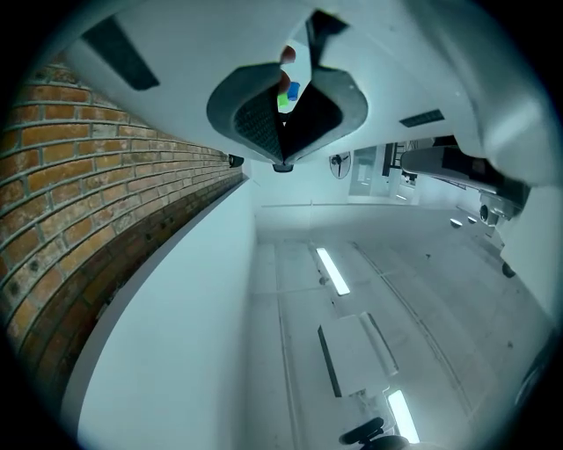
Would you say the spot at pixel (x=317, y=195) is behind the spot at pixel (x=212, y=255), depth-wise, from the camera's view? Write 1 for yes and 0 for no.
1

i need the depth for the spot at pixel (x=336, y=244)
Approximately 386 cm.

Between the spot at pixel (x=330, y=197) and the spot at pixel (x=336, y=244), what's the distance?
150 cm

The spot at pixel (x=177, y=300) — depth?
Approximately 44 cm.

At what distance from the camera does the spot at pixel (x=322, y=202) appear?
Estimated at 331 cm.

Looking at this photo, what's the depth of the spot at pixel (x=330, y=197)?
Looks like 326 cm.

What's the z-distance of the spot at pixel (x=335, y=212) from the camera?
Around 345 cm.

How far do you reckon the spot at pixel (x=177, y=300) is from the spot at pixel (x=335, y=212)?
About 363 cm apart.

